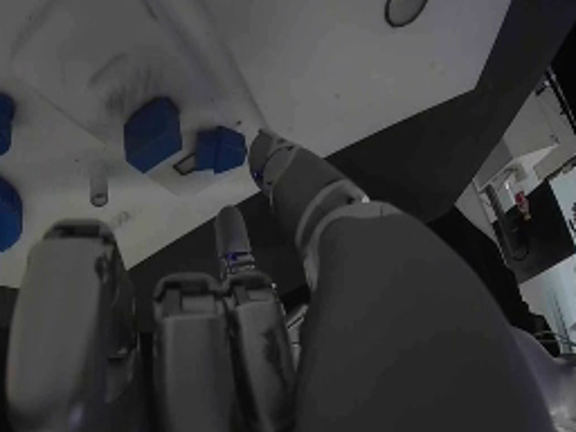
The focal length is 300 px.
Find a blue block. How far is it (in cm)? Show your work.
Location: (151, 136)
Edges: (137, 112), (167, 157)
Apparent size = √((167 - 137)² + (157 - 112)²) = 54 px
True size ≈ 2.1 cm
Distance from the camera = focal length × true size / apparent size = 300 × 2.1 / 54 = 11.7 cm
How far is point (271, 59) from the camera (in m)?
0.122
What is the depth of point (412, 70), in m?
0.163
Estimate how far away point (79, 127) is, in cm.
10.4
